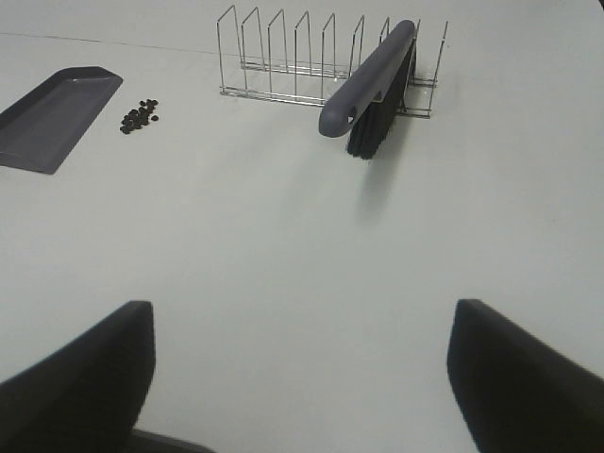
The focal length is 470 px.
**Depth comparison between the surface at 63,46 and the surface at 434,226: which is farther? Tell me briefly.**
The surface at 63,46 sits farther back.

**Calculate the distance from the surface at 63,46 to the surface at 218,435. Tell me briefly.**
Looks like 694 millimetres.

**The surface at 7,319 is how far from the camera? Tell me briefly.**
Maybe 426 millimetres.

